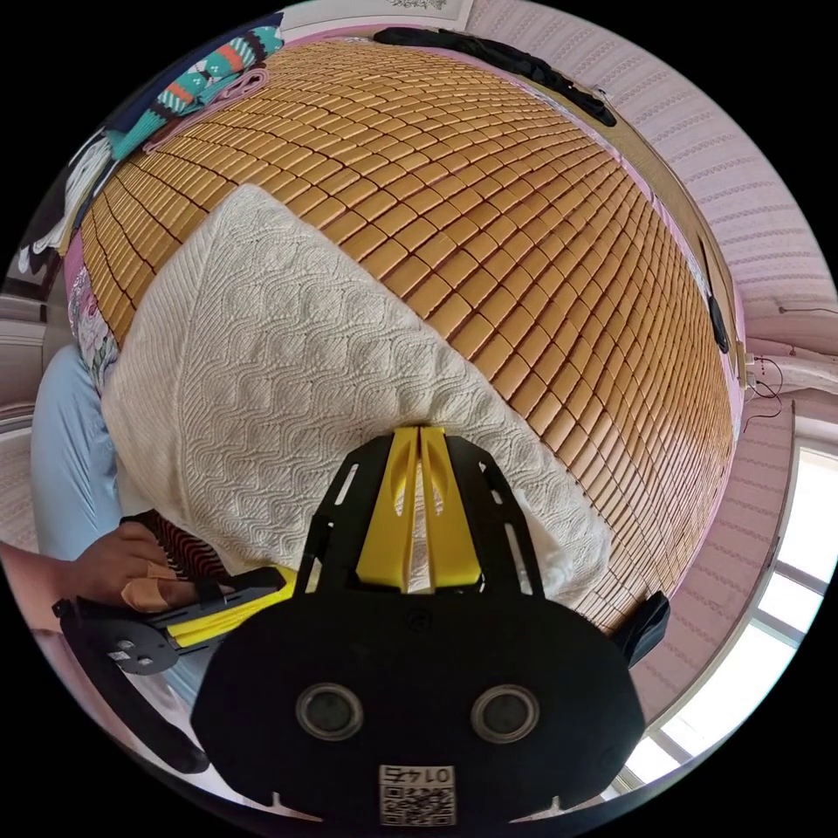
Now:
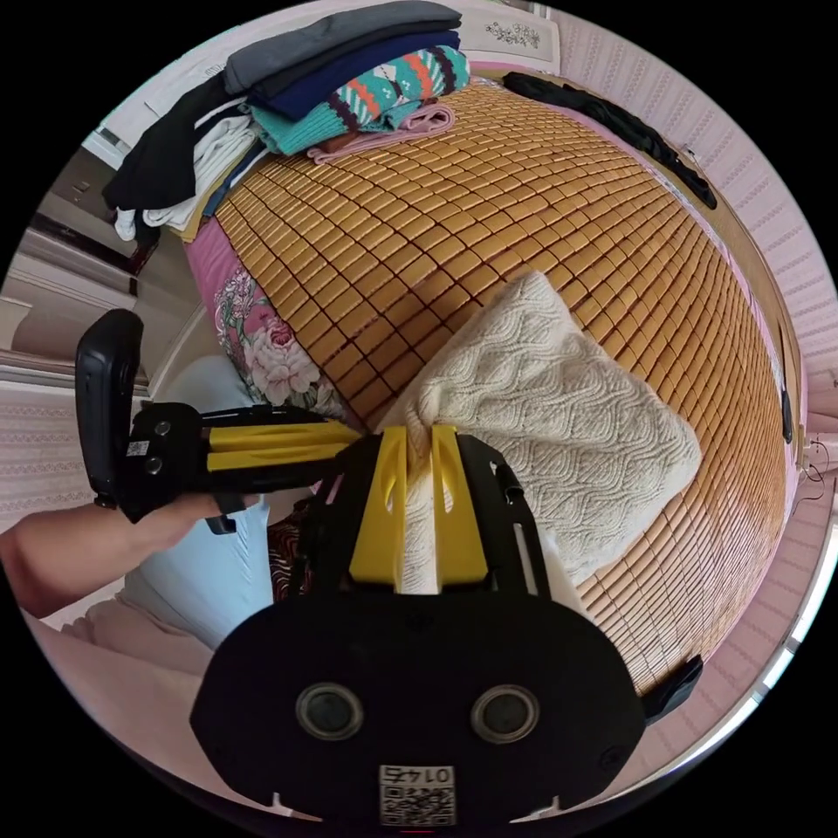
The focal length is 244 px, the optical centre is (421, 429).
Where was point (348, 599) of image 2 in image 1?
on the gripper
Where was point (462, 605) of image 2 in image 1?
on the gripper
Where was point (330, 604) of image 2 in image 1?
on the gripper
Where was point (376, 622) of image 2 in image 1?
on the gripper
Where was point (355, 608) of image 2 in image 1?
on the gripper
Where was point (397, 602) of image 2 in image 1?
on the gripper
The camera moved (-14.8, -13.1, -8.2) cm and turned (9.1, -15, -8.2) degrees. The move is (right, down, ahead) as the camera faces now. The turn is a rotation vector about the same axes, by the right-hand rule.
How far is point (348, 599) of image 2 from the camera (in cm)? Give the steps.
In image 1: it moves with the camera, so can't triangulate
Estimated depth ≈ 4.7 cm
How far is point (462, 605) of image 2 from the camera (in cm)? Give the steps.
In image 1: it moves with the camera, so can't triangulate
Estimated depth ≈ 4.6 cm
